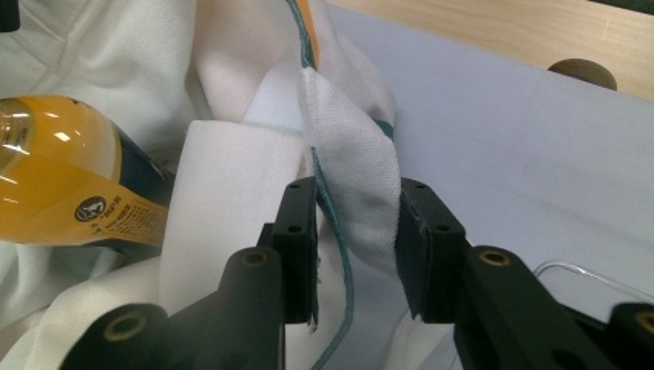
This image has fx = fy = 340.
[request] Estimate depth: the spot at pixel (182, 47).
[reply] 0.185 m.
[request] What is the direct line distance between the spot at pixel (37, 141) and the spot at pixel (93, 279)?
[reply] 0.082 m.
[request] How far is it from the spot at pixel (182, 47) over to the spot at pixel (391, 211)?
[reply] 0.156 m.
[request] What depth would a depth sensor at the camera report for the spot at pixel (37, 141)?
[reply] 0.113 m.
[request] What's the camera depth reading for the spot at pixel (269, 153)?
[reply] 0.156 m.
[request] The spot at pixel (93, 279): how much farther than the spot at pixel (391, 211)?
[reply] 0.065 m.
